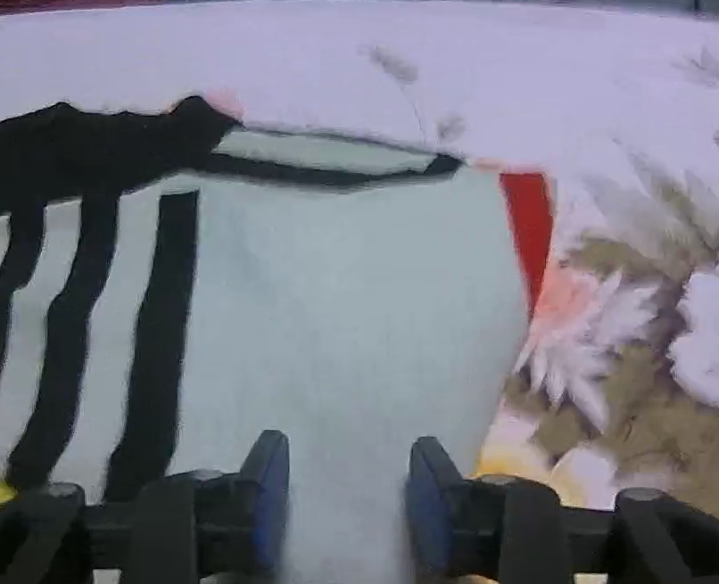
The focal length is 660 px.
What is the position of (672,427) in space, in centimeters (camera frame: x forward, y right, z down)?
(19.8, 10.2, 4.4)

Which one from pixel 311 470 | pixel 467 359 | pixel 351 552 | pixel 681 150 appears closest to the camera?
pixel 351 552

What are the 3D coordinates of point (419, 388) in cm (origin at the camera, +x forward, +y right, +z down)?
(20.4, 1.9, 3.0)

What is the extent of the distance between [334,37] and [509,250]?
26.8 cm

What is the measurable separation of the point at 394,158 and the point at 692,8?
4.316 feet

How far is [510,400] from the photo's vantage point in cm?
21.1

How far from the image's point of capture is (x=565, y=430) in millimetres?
201

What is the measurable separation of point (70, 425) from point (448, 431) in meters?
0.12

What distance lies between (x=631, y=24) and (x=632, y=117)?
0.563ft

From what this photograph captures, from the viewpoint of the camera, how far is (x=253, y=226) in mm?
277

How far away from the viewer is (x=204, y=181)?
1.013 ft

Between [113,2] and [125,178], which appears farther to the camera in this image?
[113,2]

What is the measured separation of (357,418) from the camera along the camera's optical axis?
197mm

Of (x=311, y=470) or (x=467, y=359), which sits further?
(x=467, y=359)

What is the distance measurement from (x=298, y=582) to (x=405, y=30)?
0.40 metres

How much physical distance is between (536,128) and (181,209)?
0.19m

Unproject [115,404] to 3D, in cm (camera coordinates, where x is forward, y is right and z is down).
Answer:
(20.6, -7.9, 3.7)

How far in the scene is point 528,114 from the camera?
355mm

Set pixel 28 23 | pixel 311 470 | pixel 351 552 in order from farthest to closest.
pixel 28 23 > pixel 311 470 > pixel 351 552

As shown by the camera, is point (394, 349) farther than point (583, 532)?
Yes

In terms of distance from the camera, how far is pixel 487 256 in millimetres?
252

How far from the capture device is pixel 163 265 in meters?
0.26

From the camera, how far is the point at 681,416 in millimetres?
200
